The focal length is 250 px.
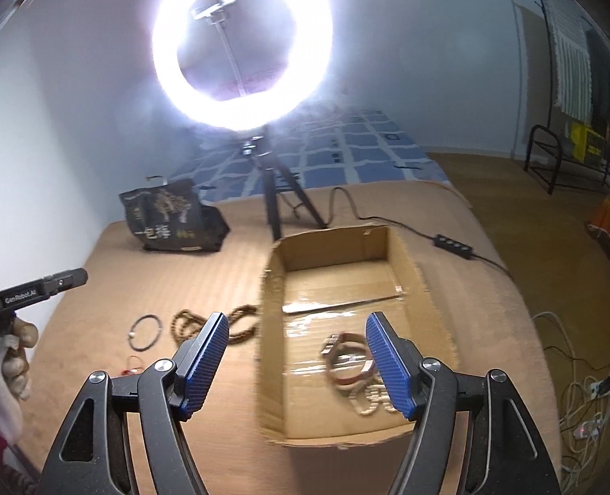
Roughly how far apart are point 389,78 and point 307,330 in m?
1.528

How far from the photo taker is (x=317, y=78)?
0.238 m

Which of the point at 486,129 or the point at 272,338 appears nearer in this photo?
the point at 272,338

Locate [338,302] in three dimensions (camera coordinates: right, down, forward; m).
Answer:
(0.043, 0.071, 0.310)

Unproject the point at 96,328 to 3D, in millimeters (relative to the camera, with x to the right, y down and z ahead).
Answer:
(-395, 154, 326)

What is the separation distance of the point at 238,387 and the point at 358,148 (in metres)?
0.776

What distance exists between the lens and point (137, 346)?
296 millimetres

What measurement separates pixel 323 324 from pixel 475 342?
0.196 meters

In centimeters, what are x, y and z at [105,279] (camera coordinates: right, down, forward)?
(-45.6, 7.3, 42.9)

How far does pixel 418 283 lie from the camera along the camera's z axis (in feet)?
0.835

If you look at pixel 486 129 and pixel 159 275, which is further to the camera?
pixel 486 129

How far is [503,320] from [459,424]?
0.155 metres

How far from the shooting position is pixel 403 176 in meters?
0.573

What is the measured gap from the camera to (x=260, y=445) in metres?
0.189

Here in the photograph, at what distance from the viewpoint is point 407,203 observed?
0.467 m

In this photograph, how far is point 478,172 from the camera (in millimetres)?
1204

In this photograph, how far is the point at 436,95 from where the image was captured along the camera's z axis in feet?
3.930

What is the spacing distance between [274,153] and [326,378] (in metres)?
0.304

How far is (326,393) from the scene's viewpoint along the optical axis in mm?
222

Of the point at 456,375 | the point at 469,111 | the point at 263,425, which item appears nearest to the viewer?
the point at 456,375

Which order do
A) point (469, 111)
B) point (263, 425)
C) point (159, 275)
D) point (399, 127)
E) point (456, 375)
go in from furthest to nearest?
1. point (469, 111)
2. point (399, 127)
3. point (159, 275)
4. point (263, 425)
5. point (456, 375)

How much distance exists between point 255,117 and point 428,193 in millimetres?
392

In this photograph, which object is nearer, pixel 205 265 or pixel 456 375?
pixel 456 375
